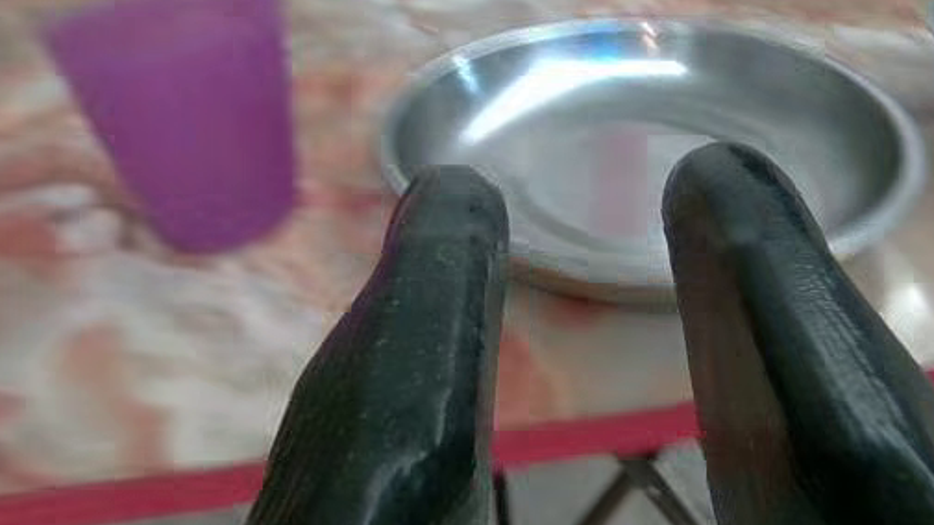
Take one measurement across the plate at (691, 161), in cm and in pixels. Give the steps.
Actual size ≈ 18.5 cm
Edges: (381, 161), (925, 161)
Size in the image = 925 − 381 = 544 px
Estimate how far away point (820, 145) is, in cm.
29.6
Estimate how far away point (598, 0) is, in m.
0.487
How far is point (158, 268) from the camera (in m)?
0.267
